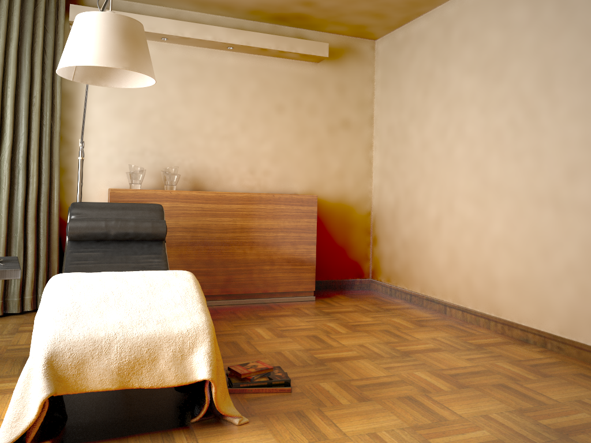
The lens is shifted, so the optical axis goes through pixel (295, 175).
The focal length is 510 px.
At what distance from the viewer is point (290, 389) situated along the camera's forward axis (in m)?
2.25

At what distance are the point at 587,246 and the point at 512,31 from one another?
4.92 feet

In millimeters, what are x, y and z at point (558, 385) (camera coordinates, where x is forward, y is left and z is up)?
(2441, -1259, -1003)

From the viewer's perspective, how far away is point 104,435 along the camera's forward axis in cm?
180

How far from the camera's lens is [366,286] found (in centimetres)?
499

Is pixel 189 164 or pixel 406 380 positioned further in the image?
pixel 189 164

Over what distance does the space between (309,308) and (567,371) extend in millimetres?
1889

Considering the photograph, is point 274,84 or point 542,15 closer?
point 542,15

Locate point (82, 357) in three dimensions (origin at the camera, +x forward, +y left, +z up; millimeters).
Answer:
(1722, 720, -614)

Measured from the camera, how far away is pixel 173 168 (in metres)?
4.03

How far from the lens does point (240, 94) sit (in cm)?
460

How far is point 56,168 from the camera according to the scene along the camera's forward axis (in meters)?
3.81

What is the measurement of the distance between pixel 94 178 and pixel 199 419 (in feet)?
8.83

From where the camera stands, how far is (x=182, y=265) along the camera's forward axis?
3923 mm

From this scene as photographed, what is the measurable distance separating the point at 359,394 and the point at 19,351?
1818mm

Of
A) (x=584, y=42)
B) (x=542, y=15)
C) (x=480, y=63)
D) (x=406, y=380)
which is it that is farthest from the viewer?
(x=480, y=63)

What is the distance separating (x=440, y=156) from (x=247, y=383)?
2.54 metres

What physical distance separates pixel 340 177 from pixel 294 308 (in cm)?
147

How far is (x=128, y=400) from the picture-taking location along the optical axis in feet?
6.95

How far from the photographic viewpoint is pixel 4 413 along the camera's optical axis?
6.42ft

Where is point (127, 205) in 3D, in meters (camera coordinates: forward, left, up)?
(3.30, 1.09, -0.19)

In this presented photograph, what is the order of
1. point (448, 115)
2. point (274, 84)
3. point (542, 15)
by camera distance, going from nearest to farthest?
point (542, 15) < point (448, 115) < point (274, 84)

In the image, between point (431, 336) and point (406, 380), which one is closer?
point (406, 380)
